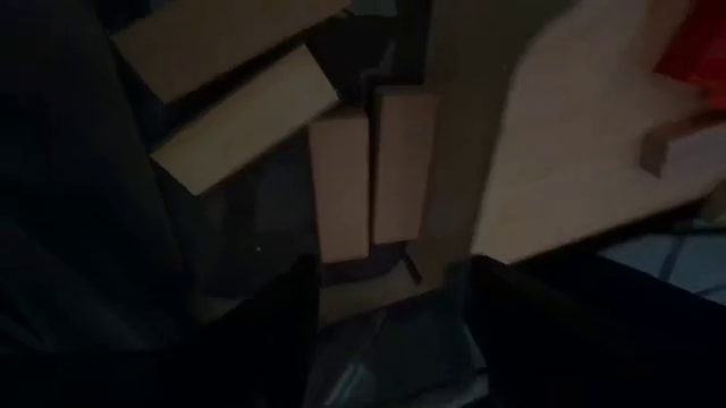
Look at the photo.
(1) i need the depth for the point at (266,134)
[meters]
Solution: roughly 0.146 m
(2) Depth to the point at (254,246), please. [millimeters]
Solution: roughly 197 mm
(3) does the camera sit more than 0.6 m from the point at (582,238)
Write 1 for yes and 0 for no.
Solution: 0
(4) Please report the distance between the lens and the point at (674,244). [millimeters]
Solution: roughly 280 mm
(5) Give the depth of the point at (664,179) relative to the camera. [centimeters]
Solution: roughly 23.8 cm
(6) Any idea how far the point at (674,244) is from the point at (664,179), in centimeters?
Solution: roughly 7.6 cm
